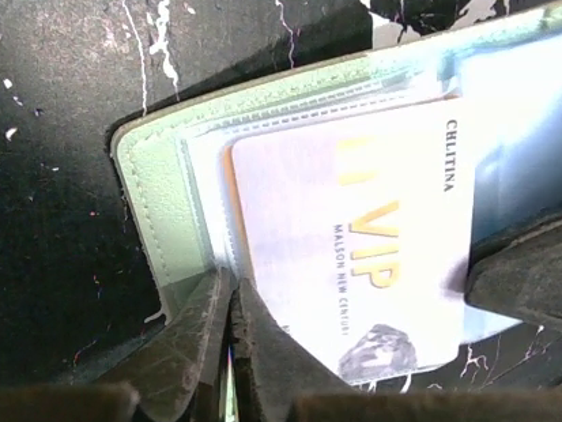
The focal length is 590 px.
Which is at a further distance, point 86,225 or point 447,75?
point 447,75

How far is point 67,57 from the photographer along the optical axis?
0.103m

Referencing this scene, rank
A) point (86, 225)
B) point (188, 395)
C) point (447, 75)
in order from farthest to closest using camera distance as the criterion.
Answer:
point (447, 75), point (86, 225), point (188, 395)

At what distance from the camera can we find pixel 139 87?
0.115 metres

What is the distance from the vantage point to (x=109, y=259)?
129 mm

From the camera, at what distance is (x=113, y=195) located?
12.2cm

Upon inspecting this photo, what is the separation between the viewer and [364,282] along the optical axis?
157 mm

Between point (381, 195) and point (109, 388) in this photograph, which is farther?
point (381, 195)

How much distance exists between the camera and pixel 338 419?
0.108 feet

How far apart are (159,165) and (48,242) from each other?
2.8 cm

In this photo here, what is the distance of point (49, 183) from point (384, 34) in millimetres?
88

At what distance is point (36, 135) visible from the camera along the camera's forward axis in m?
0.106

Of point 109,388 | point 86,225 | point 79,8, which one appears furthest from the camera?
point 86,225

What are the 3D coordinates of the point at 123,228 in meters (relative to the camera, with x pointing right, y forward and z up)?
(-0.035, 0.127, -0.004)

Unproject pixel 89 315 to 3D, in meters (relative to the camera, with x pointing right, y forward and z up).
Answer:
(-0.044, 0.132, -0.024)

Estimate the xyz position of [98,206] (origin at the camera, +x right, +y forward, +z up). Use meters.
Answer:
(-0.038, 0.121, 0.001)

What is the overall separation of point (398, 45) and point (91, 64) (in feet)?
0.233

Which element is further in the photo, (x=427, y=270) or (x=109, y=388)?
(x=427, y=270)

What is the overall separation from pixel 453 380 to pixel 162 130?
0.208m

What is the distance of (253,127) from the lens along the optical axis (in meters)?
0.129

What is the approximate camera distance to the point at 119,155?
0.383 ft

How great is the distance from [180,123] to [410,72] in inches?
2.21
